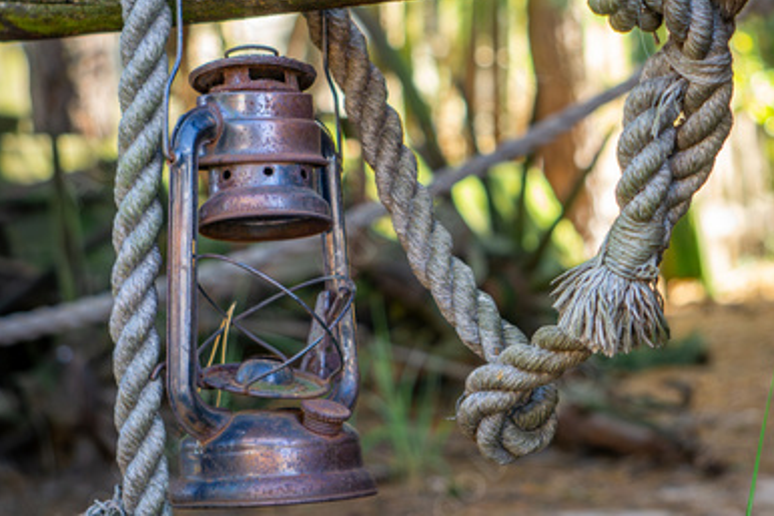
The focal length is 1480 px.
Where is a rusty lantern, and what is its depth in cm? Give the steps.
Pixel: (259, 207)
Edge pixels: (247, 47), (271, 500)
Span in pixels = √((271 - 247)² + (500 - 47)²) = 454 px
Actual span ≈ 23.8 cm
Depth = focal length × actual span / span in pixels = 1480 × 23.8 / 454 = 77.6 cm
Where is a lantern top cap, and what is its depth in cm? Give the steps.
Pixel: (253, 73)
Edge pixels: (189, 77), (315, 71)
Span in pixels = √((315 - 189)² + (77 - 71)²) = 126 px
Actual span ≈ 6.9 cm
Depth = focal length × actual span / span in pixels = 1480 × 6.9 / 126 = 81.0 cm
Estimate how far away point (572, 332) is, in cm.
76.0
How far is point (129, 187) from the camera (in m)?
0.799
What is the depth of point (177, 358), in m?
0.747
